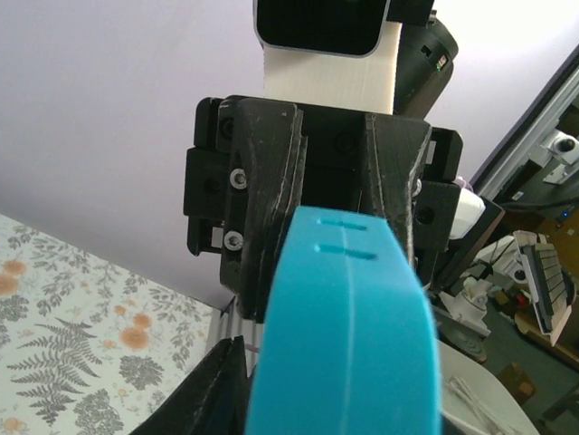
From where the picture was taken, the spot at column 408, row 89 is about 204 mm away.
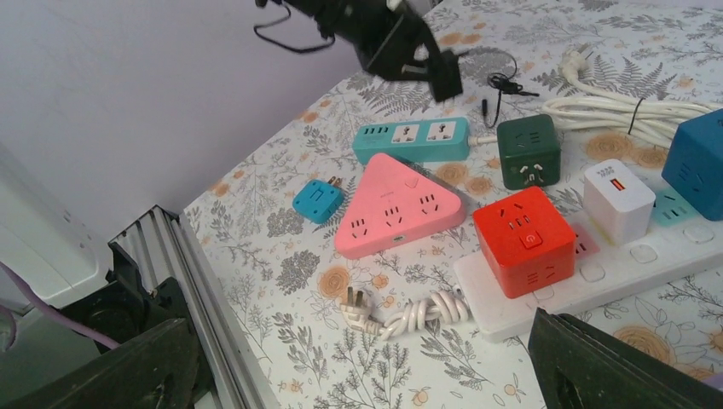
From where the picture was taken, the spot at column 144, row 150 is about 624 mm away.
